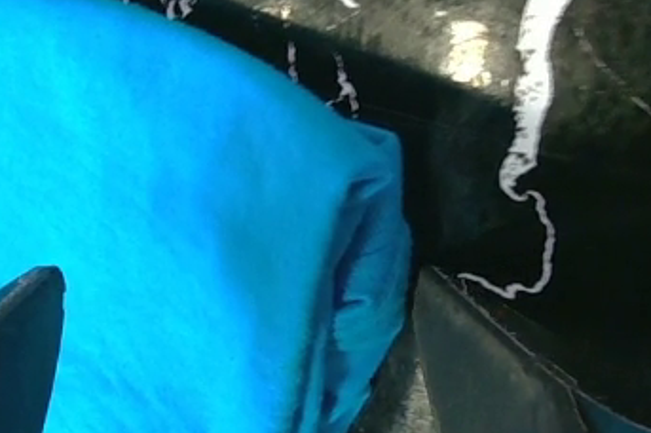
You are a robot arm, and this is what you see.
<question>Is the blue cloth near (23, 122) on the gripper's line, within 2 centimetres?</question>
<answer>No.</answer>
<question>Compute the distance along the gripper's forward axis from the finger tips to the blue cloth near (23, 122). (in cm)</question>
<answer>Roughly 5.3 centimetres.</answer>
